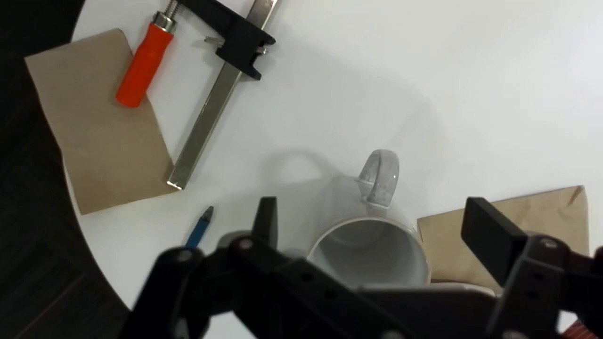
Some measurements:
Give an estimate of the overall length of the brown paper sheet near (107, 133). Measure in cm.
About 16.0cm.

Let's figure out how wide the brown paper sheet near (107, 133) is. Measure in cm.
About 10.0cm.

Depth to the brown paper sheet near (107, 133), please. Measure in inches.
About 13.5in.

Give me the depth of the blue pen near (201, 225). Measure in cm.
About 35.8cm.

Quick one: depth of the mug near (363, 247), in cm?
About 34.8cm.

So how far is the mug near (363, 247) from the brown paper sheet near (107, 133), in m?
About 0.279m.

